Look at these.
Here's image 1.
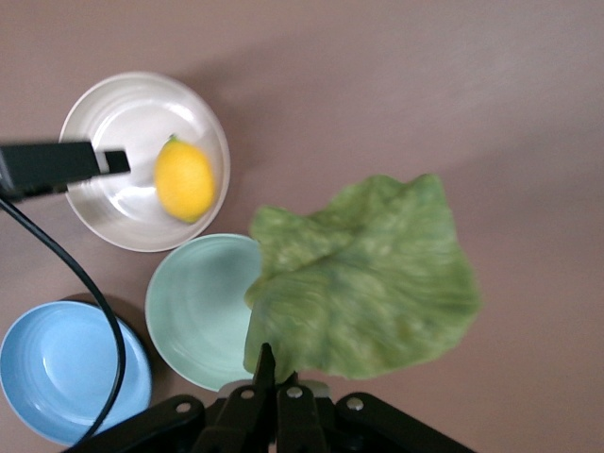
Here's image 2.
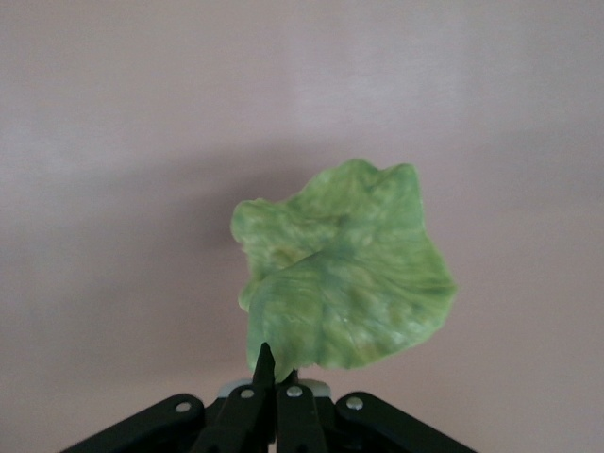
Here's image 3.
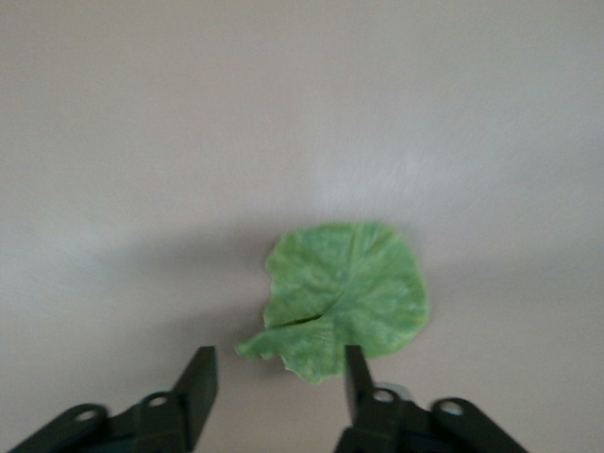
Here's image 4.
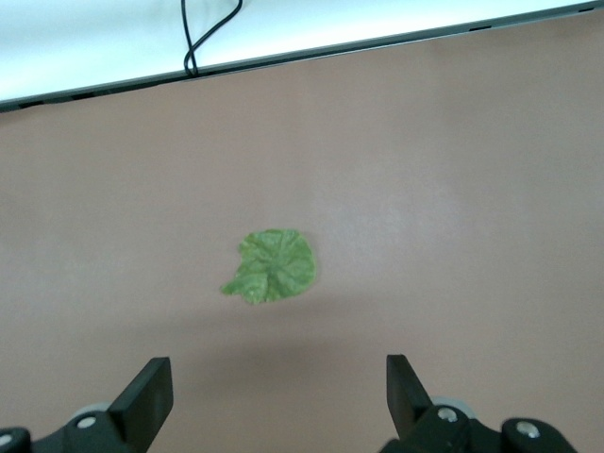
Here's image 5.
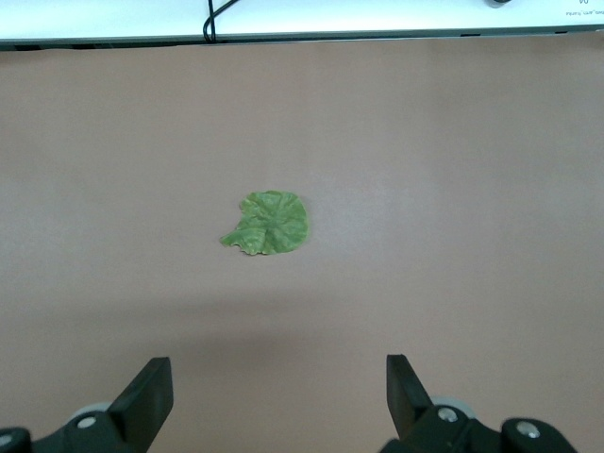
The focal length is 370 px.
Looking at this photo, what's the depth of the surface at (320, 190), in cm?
60.6 cm
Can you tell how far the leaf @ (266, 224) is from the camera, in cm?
59.6 cm
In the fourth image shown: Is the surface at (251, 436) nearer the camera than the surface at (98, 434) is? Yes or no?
no
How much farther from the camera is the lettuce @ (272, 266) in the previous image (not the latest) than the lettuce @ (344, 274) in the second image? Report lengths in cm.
38.4 cm
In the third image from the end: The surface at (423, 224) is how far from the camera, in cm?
26.6 cm
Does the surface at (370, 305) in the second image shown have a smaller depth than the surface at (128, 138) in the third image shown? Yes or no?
yes
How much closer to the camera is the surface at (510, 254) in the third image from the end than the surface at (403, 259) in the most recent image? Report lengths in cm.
33.8 cm
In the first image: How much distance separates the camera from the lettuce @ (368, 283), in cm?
14.8 cm
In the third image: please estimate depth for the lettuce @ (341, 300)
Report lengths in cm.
26.8 cm
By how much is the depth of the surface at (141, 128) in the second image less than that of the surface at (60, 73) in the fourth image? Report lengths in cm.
14.1 cm
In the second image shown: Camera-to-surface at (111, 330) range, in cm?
51.8 cm
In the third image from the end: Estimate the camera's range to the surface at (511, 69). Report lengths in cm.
25.9 cm
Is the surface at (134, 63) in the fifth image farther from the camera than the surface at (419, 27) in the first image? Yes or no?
yes
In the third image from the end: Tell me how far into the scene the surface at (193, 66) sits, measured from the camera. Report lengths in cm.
26.9 cm
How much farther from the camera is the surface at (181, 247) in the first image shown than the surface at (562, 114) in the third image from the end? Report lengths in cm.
15.1 cm
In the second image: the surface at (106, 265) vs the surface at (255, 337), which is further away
the surface at (106, 265)
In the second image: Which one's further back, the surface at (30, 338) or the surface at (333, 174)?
the surface at (30, 338)
